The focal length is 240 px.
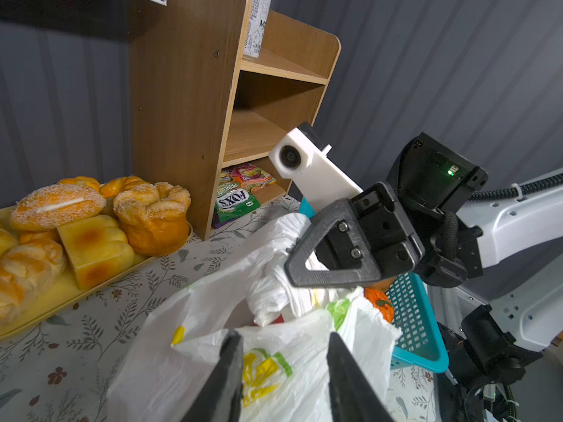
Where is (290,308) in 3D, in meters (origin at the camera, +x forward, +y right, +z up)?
(0.129, 0.005, -0.050)

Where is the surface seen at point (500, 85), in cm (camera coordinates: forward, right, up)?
(49.6, 46.4, 24.9)

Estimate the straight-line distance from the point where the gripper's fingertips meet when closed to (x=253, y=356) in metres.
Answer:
0.03

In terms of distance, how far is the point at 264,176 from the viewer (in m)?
0.70

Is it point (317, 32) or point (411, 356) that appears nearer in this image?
point (411, 356)

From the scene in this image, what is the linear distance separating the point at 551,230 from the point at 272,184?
0.57 meters

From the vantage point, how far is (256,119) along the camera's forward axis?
0.65 metres

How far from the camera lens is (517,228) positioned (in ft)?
0.80

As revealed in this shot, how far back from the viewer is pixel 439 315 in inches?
21.90

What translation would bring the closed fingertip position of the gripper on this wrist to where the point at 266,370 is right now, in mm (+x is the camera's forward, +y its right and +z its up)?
(20, -8, -21)

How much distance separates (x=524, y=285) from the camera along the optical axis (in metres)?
0.34

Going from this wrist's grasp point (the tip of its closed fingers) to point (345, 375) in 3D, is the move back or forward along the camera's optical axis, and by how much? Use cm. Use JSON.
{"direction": "back", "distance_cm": 2.3}

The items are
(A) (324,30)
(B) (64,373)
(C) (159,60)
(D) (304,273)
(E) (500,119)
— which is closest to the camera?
(D) (304,273)

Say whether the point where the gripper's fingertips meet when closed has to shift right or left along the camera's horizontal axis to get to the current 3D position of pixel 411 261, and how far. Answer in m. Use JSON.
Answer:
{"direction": "right", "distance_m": 0.091}

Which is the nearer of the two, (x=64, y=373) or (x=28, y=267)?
(x=64, y=373)

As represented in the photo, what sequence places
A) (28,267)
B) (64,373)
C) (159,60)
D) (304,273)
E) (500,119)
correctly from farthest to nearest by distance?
(500,119) → (159,60) → (28,267) → (64,373) → (304,273)

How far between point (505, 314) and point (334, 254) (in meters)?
0.36

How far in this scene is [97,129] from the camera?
1.514ft

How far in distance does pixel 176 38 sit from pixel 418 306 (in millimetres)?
575

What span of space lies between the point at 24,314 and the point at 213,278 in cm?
33.5

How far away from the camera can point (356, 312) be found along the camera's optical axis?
0.16 m

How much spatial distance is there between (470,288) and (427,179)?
2.136ft

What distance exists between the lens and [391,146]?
63.1cm

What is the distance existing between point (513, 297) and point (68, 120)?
0.77 metres

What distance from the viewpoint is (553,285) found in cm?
31.2

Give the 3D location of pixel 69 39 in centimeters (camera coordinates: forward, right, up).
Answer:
(36.6, -32.4, 24.5)

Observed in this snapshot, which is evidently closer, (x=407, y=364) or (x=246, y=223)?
(x=407, y=364)
